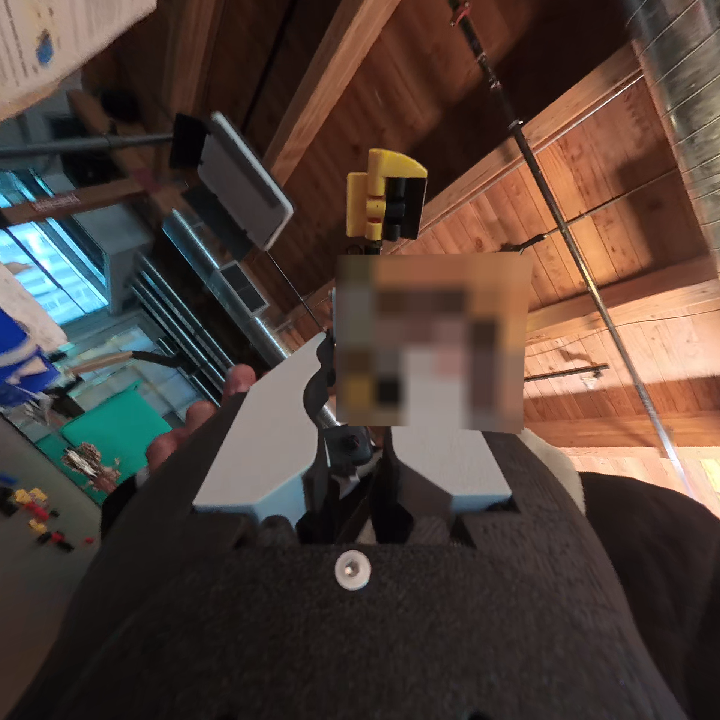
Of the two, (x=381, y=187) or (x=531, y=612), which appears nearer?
(x=531, y=612)

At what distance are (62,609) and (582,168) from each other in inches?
109.71

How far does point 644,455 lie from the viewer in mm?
2404

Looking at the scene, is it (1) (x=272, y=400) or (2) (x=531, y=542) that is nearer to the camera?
(2) (x=531, y=542)

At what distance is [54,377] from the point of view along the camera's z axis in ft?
1.738

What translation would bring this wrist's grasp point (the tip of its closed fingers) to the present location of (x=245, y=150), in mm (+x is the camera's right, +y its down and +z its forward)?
(-273, -485, 569)

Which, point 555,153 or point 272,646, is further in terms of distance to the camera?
point 555,153

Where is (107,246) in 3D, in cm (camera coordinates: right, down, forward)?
(-393.0, -175.7, 469.4)

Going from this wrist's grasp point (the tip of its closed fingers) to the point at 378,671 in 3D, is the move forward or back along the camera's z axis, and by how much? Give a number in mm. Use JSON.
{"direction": "back", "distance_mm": 113}

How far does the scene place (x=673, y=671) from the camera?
18.5 centimetres

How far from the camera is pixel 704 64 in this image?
1.036 metres

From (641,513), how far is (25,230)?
305.16 inches

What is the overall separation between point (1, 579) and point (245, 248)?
2.823 ft

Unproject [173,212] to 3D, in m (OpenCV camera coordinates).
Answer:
(-2.146, -1.693, 3.475)

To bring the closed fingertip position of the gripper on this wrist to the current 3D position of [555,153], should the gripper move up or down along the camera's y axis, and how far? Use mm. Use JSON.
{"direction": "up", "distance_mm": 1344}

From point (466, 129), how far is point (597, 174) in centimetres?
91.7

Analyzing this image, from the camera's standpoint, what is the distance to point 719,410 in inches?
88.95

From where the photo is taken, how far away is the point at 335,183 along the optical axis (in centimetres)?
297.5

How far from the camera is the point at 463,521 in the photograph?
0.061m

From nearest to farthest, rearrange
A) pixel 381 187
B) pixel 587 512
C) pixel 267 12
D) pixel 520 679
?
pixel 520 679
pixel 381 187
pixel 587 512
pixel 267 12

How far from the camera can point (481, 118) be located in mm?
2083

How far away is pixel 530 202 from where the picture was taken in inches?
87.11

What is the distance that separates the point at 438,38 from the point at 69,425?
295.7 centimetres

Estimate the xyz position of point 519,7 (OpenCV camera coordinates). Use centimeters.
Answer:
(90.8, -200.8, 172.2)

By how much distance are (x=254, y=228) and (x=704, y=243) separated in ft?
8.531

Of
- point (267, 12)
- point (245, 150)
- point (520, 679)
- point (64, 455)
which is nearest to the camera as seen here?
point (520, 679)

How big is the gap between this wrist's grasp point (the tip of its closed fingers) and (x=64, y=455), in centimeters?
123.0
